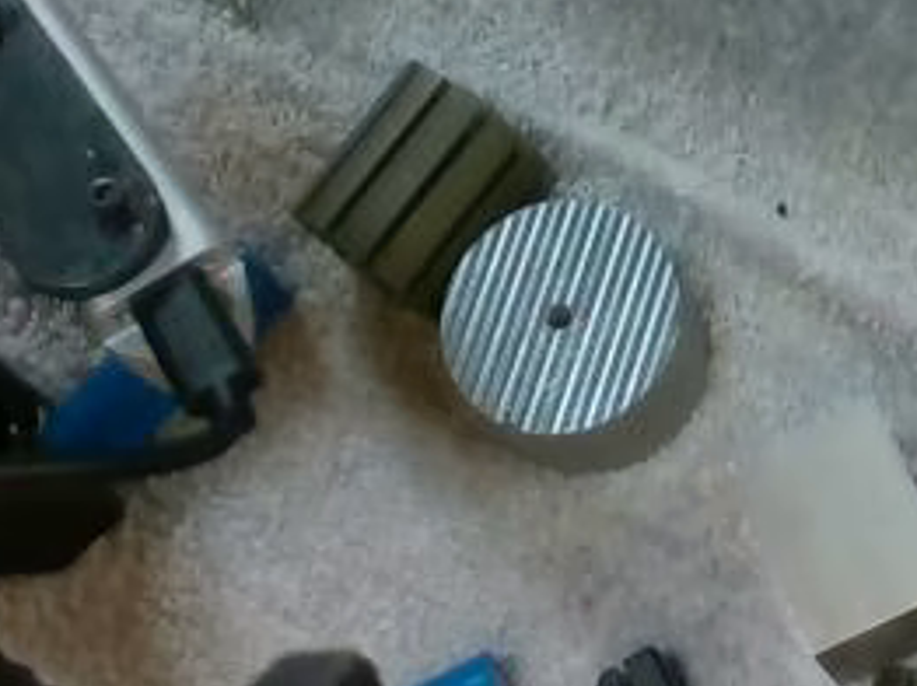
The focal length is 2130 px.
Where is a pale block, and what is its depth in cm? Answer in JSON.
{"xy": [845, 533], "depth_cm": 38.6}
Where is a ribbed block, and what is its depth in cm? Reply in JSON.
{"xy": [428, 187], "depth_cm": 43.0}
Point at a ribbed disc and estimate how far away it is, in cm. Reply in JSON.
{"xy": [572, 323], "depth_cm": 41.8}
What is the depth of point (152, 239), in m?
0.35
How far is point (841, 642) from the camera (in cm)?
38.0
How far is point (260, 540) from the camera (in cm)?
44.3
